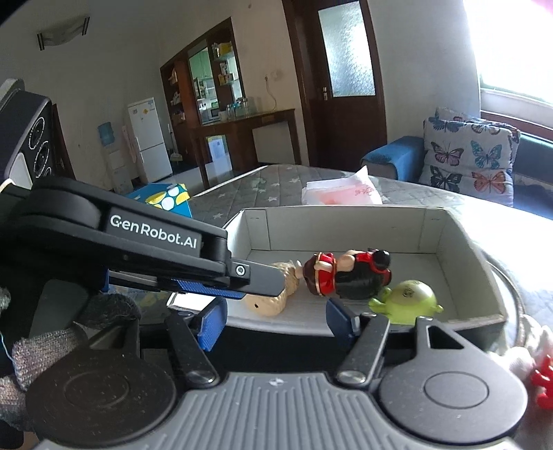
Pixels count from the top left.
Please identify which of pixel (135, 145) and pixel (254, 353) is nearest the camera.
Pixel (254, 353) is in front.
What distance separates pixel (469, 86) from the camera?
Roughly 3.9 feet from the viewpoint.
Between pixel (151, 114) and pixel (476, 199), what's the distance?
Roughly 14.9 feet in a straight line.
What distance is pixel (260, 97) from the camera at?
About 8.6 feet from the camera.
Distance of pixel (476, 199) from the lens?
Its depth is about 1.4 feet.
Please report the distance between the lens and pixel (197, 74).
Around 12.3 feet.
